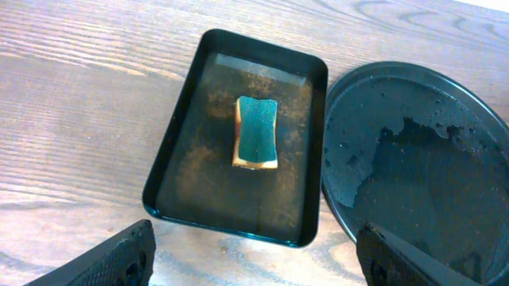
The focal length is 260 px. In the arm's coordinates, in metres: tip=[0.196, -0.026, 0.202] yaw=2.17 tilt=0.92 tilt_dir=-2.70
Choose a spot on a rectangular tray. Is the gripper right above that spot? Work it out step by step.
Rectangular tray: at (258, 205)
Going straight down, the gripper lands at: (216, 255)
Error right in the picture ≈ 0.046 m
Error up in the picture ≈ 0.056 m
Picture right, in the arm's axes = (cos(yaw), sin(yaw)) = (cos(2.17), sin(2.17)) = (-0.564, 0.826)
Picture up, in the arm's axes = (-sin(yaw), cos(yaw)) = (-0.826, -0.564)
Move = error right × picture right + error up × picture up = 0.046 × (-0.564, 0.826) + 0.056 × (-0.826, -0.564) = (-0.072, 0.006) m
New position = tip + move = (0.196, -0.026) + (-0.072, 0.006) = (0.124, -0.020) m
Distance to move = √((-0.072)² + 0.006²) = 0.072 m
Lined up (within 0.02 m)? 0.072 ≥ 0.02, so no
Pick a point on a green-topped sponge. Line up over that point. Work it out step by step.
Green-topped sponge: at (255, 156)
Going straight down, the gripper lands at: (216, 255)
Error right in the picture ≈ 0.036 m
Error up in the picture ≈ 0.109 m
Picture right, in the arm's axes = (cos(yaw), sin(yaw)) = (cos(2.17), sin(2.17)) = (-0.564, 0.826)
Picture up, in the arm's axes = (-sin(yaw), cos(yaw)) = (-0.826, -0.564)
Move = error right × picture right + error up × picture up = 0.036 × (-0.564, 0.826) + 0.109 × (-0.826, -0.564) = (-0.110, -0.032) m
New position = tip + move = (0.196, -0.026) + (-0.110, -0.032) = (0.086, -0.058) m
Distance to move = √((-0.110)² + (-0.032)²) = 0.115 m
Lined up before the move (within 0.02 m)? 0.115 ≥ 0.02, so no
